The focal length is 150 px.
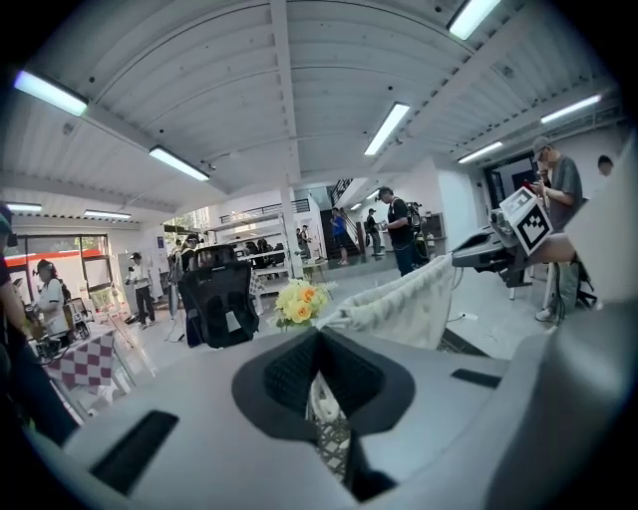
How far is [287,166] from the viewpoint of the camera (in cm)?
305.7

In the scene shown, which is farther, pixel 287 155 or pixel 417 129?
pixel 287 155

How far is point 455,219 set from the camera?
2923 millimetres

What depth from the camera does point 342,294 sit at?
9.449ft

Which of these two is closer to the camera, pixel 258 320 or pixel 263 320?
pixel 258 320

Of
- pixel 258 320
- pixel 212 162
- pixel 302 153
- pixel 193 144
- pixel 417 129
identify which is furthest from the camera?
pixel 302 153

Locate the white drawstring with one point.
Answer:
[322,395]

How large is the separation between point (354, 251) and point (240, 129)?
4.51m

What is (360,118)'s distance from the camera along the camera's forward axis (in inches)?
72.25

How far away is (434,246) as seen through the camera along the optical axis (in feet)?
10.76

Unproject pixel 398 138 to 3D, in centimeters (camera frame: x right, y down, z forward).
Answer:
(138.1, -197.0, 201.3)

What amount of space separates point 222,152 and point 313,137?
1.56 metres

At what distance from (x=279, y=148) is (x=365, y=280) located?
11.012 feet

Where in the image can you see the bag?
(411, 303)

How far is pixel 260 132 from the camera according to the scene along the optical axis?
1852 mm

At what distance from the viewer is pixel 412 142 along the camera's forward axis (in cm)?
248.2

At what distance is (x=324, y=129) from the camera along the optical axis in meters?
2.08

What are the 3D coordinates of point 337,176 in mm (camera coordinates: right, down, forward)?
(516, -1994, 3611)

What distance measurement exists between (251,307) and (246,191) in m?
3.28
